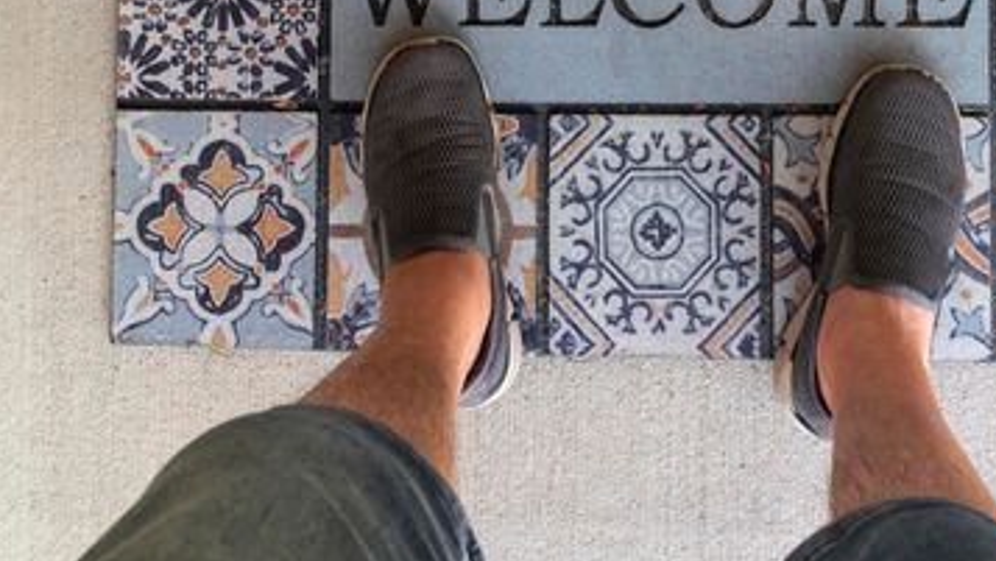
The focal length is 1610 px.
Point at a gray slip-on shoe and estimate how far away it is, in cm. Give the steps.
Position in the image: (880, 213)
Edge pixels: (804, 425), (927, 73)
Span in pixels = sqrt((927 - 804)^2 + (425 - 73)^2) = 373 px
Actual span: about 24.1 cm
Depth = focal length * actual span / span in pixels = 1610 * 24.1 / 373 = 104.0 cm
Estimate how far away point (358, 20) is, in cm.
108.9
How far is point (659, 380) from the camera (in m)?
1.087
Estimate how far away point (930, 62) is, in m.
1.075
